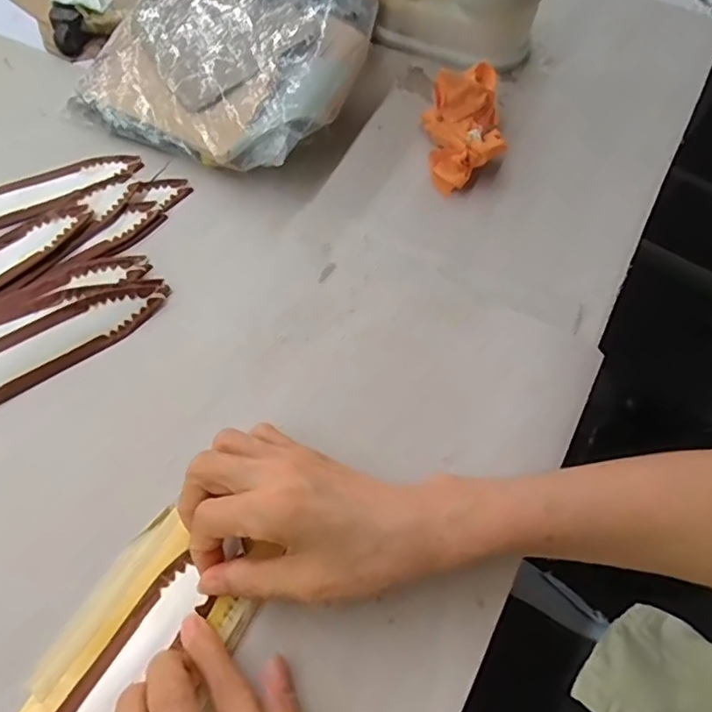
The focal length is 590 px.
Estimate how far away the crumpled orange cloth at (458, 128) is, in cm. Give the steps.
Edges: (443, 68), (458, 190)
True size ≈ 10.0 cm
Size in the image = √((458 - 443)² + (190 - 68)²) = 123 px
Distance from the camera = focal length × true size / size in the image = 590 × 10.0 / 123 = 48.0 cm
